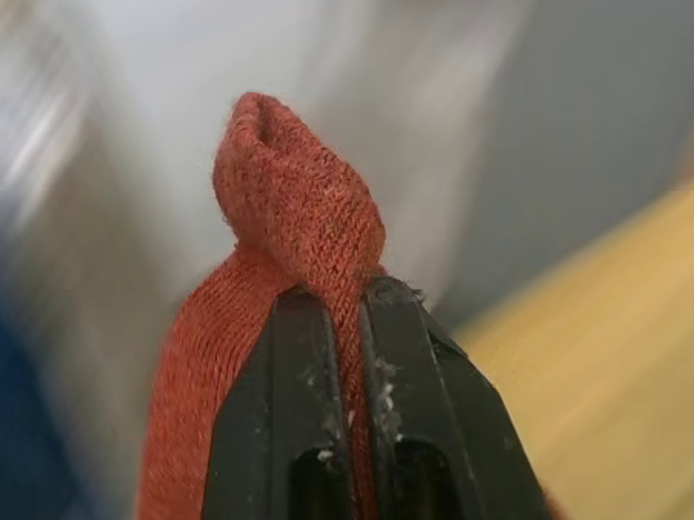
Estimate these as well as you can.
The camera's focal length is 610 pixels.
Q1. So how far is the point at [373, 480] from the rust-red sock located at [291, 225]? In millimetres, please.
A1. 37 mm

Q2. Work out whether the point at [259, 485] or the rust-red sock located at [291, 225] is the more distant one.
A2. The rust-red sock located at [291, 225]

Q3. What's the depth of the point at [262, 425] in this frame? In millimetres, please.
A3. 67 mm

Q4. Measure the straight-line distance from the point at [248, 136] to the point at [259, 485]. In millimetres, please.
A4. 68 mm

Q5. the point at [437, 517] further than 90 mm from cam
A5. No

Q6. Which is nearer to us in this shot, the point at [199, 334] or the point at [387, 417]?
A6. The point at [387, 417]

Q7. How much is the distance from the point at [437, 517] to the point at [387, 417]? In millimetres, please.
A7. 12 mm

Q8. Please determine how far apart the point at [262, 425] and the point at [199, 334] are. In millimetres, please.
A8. 41 mm

